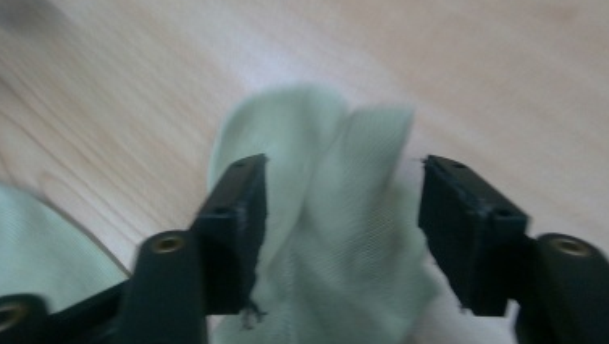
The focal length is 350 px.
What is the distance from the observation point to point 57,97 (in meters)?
0.151

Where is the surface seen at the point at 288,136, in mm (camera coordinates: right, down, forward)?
(-6, -14, 135)

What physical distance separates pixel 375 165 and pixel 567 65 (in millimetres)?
121

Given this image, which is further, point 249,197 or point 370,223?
point 370,223

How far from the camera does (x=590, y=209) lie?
134 mm

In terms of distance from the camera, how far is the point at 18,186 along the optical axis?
13.5 centimetres

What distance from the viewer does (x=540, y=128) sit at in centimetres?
14.8

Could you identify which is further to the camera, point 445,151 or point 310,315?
point 445,151

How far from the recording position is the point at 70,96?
0.495 ft

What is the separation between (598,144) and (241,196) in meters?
0.155

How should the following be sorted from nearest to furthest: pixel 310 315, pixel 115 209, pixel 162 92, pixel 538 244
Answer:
pixel 538 244 < pixel 310 315 < pixel 115 209 < pixel 162 92

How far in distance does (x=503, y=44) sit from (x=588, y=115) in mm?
49

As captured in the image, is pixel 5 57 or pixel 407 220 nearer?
pixel 407 220

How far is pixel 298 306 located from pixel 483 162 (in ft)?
0.311

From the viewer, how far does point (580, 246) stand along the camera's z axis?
0.065 meters

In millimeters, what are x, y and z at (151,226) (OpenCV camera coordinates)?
(-56, 20, 130)

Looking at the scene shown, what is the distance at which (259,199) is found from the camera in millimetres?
87

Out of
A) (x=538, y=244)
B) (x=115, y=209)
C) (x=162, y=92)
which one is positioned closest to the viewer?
(x=538, y=244)

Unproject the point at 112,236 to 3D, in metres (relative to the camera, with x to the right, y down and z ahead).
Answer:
(-0.070, 0.023, 0.128)

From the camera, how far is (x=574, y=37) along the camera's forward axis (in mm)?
168

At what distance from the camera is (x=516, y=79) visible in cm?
15.7

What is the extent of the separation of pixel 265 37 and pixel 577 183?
0.482ft

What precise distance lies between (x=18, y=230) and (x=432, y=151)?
160 mm
